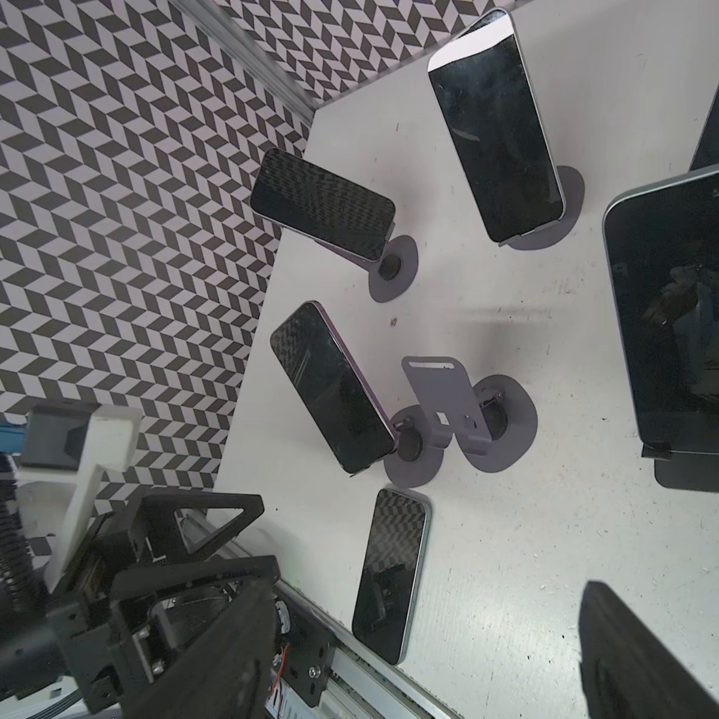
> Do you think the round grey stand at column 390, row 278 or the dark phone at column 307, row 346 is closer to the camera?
dark phone
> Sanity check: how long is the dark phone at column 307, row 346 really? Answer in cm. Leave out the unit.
14.7
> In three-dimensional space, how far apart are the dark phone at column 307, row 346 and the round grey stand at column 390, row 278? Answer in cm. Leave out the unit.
17.2
